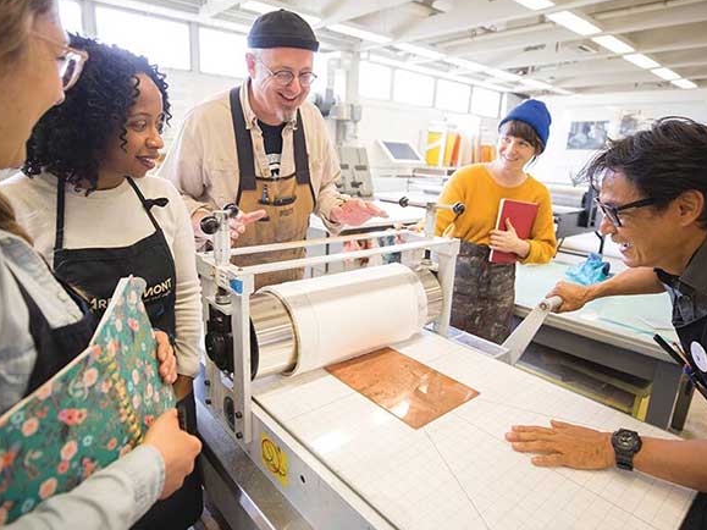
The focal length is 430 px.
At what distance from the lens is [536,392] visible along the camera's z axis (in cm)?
111

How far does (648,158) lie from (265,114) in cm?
121

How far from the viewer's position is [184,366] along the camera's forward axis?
3.61 feet

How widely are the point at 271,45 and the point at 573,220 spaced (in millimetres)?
2695

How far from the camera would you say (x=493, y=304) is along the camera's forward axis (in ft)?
6.35

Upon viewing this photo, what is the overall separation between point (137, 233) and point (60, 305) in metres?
0.50

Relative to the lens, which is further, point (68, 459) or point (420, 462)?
point (420, 462)

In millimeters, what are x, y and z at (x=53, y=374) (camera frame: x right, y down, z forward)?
(-358, 130, 504)

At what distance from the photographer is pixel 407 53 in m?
5.68

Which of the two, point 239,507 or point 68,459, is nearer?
point 68,459

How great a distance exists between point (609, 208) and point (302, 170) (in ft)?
3.50

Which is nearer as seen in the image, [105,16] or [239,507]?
[239,507]

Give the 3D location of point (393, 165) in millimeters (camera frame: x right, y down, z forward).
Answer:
(584, -1463, 6357)

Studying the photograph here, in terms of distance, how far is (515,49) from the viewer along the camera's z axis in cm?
538

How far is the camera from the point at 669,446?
0.82 metres

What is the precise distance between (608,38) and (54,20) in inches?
201

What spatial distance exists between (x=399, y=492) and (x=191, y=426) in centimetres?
65

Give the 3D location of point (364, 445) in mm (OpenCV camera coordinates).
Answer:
(21, 369, 883)

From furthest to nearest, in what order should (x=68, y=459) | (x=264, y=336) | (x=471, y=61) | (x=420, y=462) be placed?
(x=471, y=61), (x=264, y=336), (x=420, y=462), (x=68, y=459)

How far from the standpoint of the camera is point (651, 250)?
3.40ft

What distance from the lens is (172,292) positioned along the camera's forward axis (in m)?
1.08

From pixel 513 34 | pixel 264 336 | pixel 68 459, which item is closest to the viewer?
pixel 68 459

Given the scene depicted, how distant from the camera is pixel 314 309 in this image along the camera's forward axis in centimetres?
109
